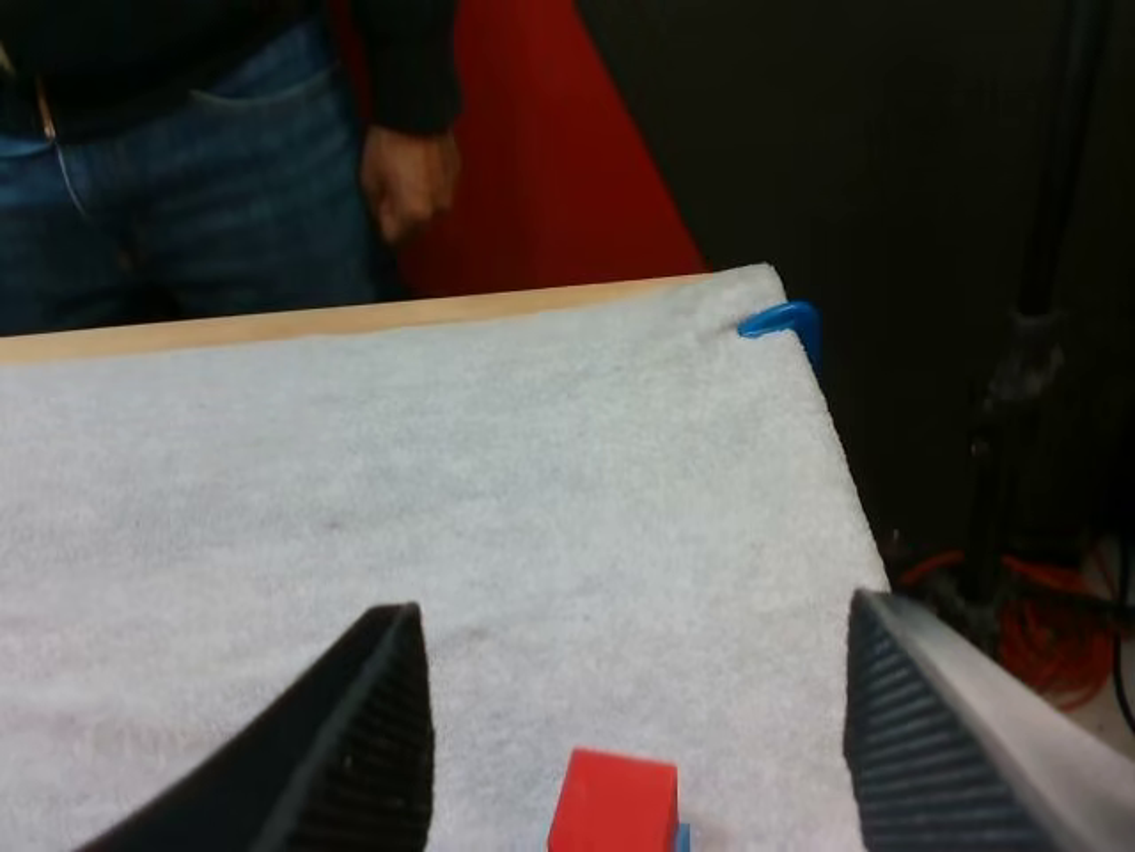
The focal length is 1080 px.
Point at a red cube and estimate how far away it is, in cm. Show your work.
Position in the image: (612, 804)
Opposite edges: (559, 799), (676, 799)
Size in pixels = 676 - 559 = 117 px
True size ~ 4.2 cm
Distance from the camera = focal length * true size / size in pixels = 1080 * 4.2 / 117 = 38.8 cm
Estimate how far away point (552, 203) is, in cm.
103.0
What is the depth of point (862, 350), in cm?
116.8
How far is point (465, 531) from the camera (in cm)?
60.6
